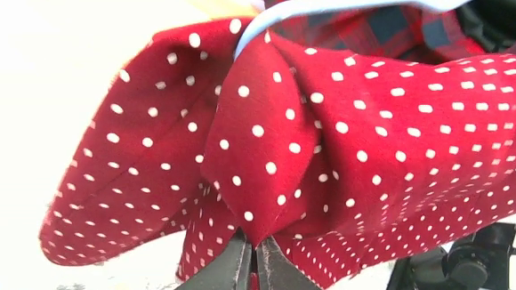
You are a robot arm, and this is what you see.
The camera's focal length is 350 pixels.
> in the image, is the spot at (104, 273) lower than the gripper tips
yes
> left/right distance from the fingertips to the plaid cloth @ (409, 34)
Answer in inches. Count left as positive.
-7.5
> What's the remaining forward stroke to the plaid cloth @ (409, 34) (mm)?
351
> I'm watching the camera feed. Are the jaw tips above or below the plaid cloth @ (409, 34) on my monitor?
below
